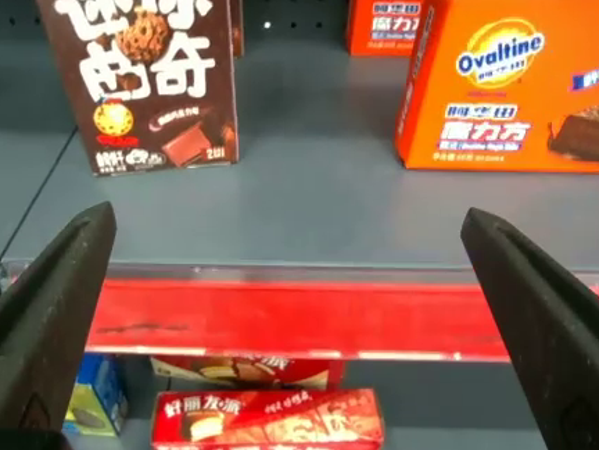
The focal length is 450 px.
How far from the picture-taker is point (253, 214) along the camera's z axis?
0.26 meters

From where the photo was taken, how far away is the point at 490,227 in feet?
0.38

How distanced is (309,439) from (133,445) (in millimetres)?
245

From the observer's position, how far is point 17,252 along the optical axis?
0.748 ft

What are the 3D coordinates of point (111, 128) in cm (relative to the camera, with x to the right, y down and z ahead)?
(-10.8, -5.5, 25.1)

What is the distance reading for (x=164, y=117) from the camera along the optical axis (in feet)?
0.83

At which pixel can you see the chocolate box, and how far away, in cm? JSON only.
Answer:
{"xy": [151, 74], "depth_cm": 23.3}

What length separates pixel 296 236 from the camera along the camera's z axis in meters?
0.25

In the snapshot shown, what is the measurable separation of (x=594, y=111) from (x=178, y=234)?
243 millimetres

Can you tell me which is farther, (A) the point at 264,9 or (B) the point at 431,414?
(B) the point at 431,414

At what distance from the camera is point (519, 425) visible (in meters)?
0.63

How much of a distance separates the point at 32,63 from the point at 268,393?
409mm

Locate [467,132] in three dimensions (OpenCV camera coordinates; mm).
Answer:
(99, -55, 282)

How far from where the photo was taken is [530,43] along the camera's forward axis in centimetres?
24.4

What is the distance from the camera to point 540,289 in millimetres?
96

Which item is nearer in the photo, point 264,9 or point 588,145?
point 588,145

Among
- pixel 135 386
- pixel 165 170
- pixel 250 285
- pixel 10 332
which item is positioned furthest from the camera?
pixel 135 386

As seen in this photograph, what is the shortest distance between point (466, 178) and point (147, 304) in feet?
0.68
